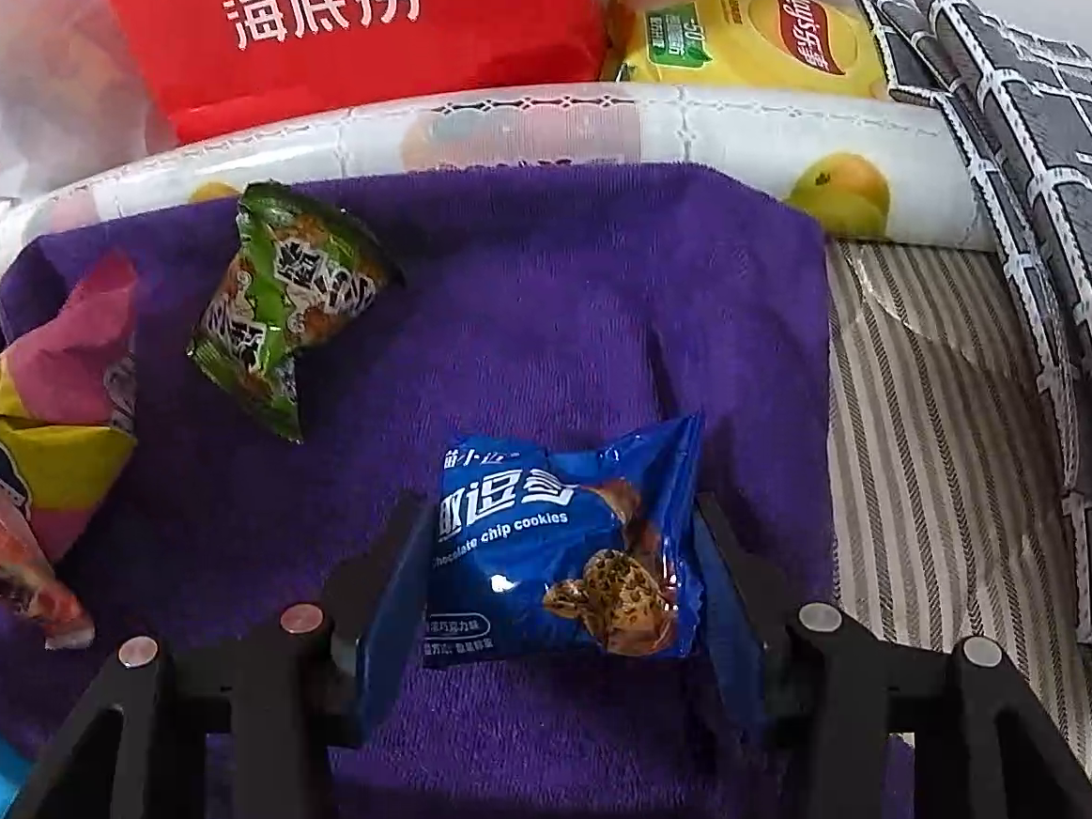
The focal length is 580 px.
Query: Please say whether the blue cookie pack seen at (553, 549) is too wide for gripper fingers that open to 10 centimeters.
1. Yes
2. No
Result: 2. No
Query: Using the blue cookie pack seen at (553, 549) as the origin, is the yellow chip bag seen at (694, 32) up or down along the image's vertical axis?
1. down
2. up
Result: 2. up
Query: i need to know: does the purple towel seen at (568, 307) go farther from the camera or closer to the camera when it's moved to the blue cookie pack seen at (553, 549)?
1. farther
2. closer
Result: 2. closer
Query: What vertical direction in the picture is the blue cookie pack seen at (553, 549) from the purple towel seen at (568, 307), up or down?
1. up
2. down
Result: 2. down
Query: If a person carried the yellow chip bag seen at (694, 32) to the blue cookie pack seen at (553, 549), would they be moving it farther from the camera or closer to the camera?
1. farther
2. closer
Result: 2. closer
